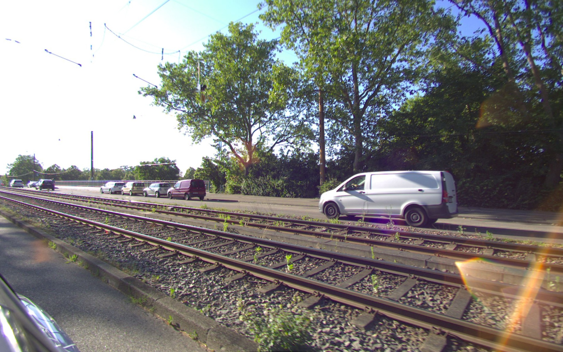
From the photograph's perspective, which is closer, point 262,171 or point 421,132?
point 421,132

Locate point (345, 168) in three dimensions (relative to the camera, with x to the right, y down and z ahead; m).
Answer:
(5.80, -0.52, 24.69)

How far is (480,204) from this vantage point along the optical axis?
339 inches

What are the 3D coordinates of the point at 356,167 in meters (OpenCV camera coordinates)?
(5.96, -0.56, 21.87)

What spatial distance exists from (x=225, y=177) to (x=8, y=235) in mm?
27783

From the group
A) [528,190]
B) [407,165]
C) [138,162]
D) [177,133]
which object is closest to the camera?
[528,190]

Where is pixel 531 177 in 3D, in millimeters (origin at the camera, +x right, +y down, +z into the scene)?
(13545, 101, 15599)

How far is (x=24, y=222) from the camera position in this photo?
9.57 meters

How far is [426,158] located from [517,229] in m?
9.36

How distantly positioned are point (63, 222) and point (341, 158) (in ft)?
60.9

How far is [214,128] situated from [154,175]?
3152cm

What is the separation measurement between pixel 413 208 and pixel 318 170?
15.1 m

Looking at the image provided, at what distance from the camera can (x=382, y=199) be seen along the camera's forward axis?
10458 millimetres

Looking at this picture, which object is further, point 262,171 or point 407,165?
point 262,171

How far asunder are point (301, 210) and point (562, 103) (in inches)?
623

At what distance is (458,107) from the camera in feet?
55.8

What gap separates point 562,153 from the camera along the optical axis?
1478cm

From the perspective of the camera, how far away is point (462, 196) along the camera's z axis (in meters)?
8.91

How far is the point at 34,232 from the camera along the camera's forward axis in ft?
25.2

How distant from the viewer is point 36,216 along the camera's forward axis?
1192 cm

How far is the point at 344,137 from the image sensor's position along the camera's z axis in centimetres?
2821

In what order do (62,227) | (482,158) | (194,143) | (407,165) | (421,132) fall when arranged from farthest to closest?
(194,143) → (407,165) → (421,132) → (482,158) → (62,227)
